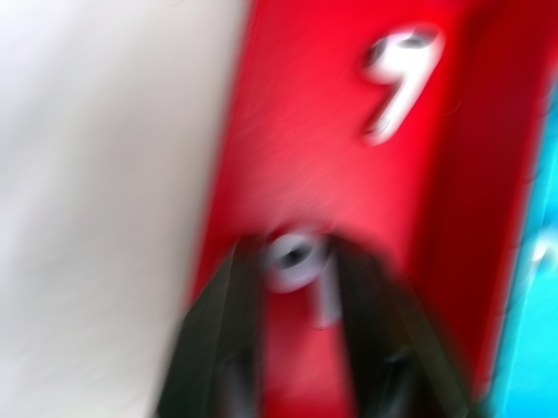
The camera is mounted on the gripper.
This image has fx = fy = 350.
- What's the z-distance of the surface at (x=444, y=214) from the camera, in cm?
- 11.4cm
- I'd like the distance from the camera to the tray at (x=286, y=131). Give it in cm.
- 10.6cm
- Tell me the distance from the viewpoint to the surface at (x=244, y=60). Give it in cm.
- 10.1cm
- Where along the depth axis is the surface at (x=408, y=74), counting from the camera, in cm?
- 10.5cm
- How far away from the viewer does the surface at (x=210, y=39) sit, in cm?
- 10.4cm
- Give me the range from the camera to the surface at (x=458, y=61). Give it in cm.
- 11.6cm
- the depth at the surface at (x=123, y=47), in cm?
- 10.2cm
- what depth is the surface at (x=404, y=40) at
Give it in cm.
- 10.1cm
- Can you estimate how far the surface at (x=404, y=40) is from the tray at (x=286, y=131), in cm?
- 4.4cm
